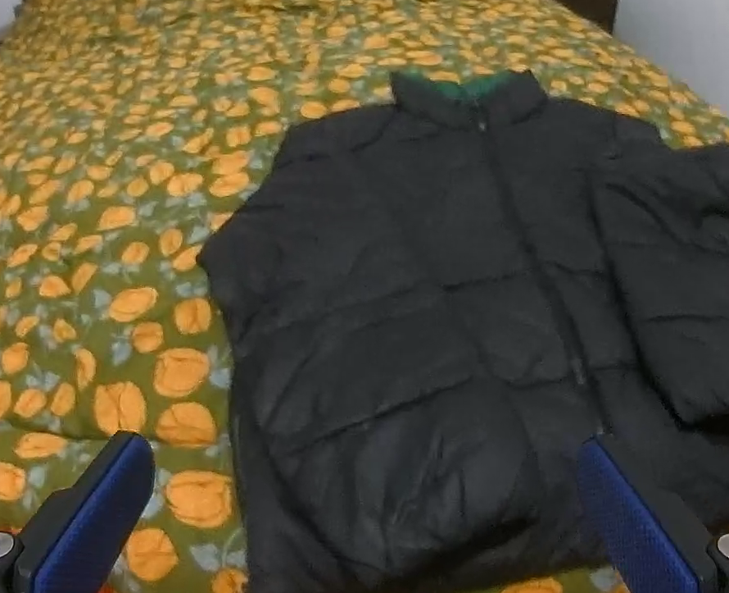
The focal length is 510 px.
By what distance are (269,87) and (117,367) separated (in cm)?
53.4

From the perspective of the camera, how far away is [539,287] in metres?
0.406

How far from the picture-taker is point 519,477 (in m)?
0.262

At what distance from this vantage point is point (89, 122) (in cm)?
72.4

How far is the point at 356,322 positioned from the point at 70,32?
139.5 centimetres

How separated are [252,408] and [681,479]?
29.5cm

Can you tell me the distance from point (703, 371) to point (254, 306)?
33.7cm

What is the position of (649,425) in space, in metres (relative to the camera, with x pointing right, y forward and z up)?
(0.192, 0.295, -0.087)

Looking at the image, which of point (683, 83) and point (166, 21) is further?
point (166, 21)

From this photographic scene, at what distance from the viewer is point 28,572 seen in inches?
2.43

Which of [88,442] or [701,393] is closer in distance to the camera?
[701,393]

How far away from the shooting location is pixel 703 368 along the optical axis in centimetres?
29.6

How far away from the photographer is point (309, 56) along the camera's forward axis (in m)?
0.868

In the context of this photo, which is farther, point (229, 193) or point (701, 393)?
point (229, 193)

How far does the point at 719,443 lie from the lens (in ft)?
0.911

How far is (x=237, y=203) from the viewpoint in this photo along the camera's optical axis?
54.7 centimetres

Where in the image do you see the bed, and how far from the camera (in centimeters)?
(55, 275), 48.0 centimeters

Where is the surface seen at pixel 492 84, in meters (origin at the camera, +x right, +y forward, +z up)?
(0.180, 0.651, 0.296)
